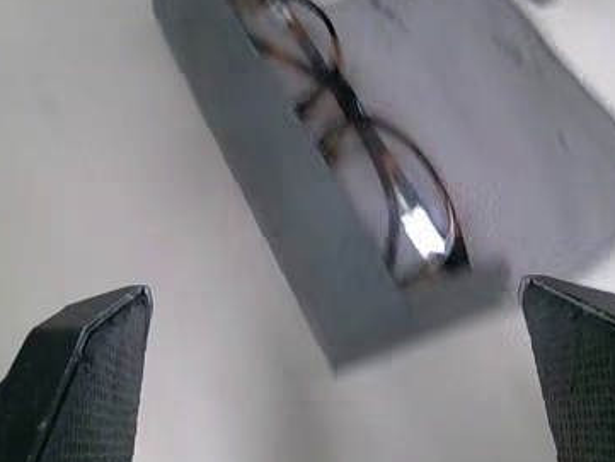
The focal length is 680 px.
More than 16 inches between the camera and the spot at [312, 171]?
No.
Find the distance between the spot at [128, 331] and the camera. Use inches.
The image puts the spot at [128, 331] at a depth of 3.5 inches.
Are the camera and the spot at [244, 166] less than 5 inches apart?
No.
Estimate the extra distance from the camera to the spot at [421, 162] compared with the spot at [259, 116]. Use inches.
From the camera, the spot at [421, 162] is more distant than the spot at [259, 116] by 1.5 inches.
Work out how far the spot at [249, 273] is from the camera's viewpoint. Use inches.
Looking through the camera, the spot at [249, 273] is about 8.0 inches away.
Range to the spot at [201, 86] in inches?
The camera is separated from the spot at [201, 86] by 8.8 inches.
Say how far the spot at [244, 166] is from the spot at [312, 171]. Use inches.
distance from the spot at [244, 166] to the spot at [312, 171] is roughly 1.3 inches
